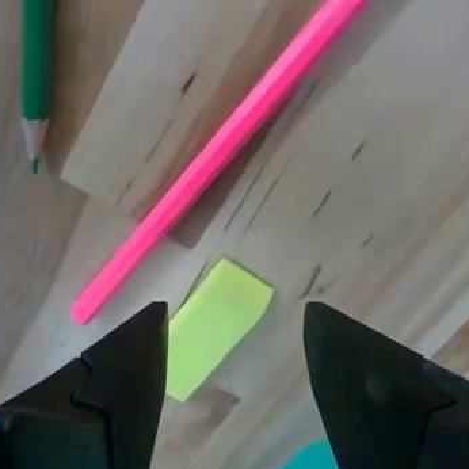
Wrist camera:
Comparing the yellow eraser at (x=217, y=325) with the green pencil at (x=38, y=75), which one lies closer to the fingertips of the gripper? the yellow eraser
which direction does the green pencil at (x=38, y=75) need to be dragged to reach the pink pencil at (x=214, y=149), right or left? right
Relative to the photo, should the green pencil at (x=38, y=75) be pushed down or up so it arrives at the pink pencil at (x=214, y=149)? down
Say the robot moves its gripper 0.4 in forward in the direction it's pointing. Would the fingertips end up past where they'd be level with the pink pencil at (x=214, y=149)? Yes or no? no
